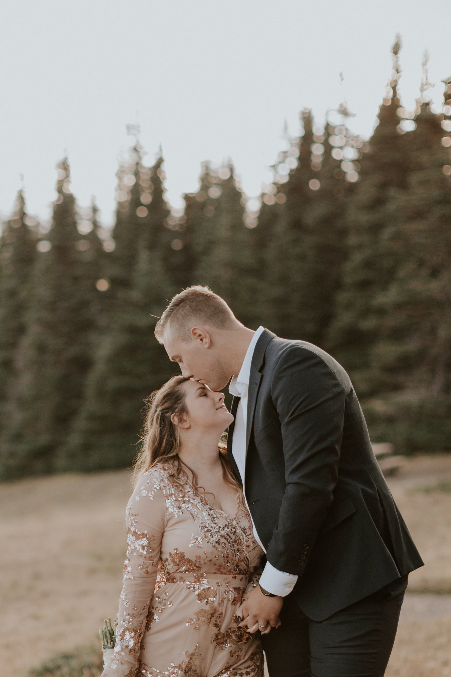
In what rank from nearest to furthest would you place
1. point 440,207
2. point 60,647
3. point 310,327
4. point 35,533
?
point 60,647
point 35,533
point 440,207
point 310,327

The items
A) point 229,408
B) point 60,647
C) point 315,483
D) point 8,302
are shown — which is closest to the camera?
point 315,483

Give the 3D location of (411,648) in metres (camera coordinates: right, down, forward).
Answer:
(1.77, 2.95, 7.71)

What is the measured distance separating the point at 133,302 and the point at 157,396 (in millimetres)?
31082

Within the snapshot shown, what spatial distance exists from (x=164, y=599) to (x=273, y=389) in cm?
97

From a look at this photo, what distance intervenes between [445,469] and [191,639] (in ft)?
71.4

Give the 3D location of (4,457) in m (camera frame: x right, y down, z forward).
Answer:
(-9.91, 5.31, 36.39)

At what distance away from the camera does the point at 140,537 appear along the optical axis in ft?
10.8

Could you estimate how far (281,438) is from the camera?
3.21 metres

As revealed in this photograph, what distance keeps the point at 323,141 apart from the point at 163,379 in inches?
561

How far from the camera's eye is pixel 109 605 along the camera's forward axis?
10.8 meters

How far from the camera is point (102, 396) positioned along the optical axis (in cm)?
3418

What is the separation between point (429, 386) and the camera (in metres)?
28.2

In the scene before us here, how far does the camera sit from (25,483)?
34.7m

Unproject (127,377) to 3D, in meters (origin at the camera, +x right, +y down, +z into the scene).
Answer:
(-4.03, 1.60, 33.66)

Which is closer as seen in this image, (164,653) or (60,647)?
(164,653)

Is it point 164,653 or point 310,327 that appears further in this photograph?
point 310,327

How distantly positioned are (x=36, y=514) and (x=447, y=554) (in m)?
17.8

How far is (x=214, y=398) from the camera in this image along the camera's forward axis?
3.53 m

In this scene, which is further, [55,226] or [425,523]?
[55,226]

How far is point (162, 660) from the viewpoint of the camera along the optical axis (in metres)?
3.25

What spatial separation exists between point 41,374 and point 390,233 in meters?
17.8

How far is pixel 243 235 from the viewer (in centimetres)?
3557
